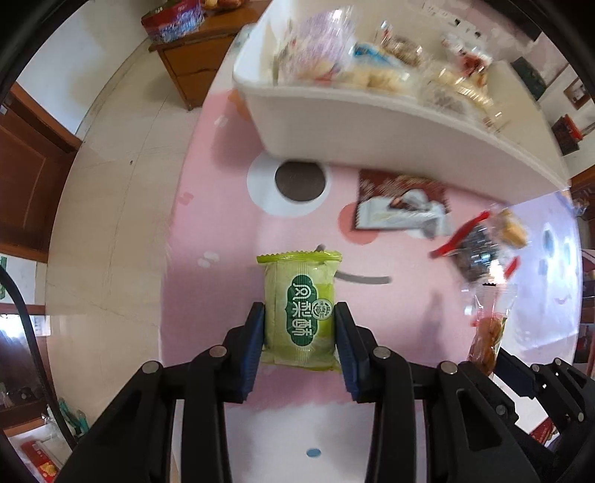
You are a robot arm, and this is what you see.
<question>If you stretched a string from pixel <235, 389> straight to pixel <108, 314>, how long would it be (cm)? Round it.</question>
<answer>116 centimetres</answer>
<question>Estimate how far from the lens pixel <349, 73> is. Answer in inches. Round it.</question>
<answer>6 inches</answer>
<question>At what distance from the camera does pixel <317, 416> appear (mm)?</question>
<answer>143 millimetres</answer>
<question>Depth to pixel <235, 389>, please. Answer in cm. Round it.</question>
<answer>7 centimetres</answer>
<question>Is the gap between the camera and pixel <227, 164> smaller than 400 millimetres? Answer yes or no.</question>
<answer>yes</answer>
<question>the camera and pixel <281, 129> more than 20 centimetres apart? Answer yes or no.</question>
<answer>no</answer>
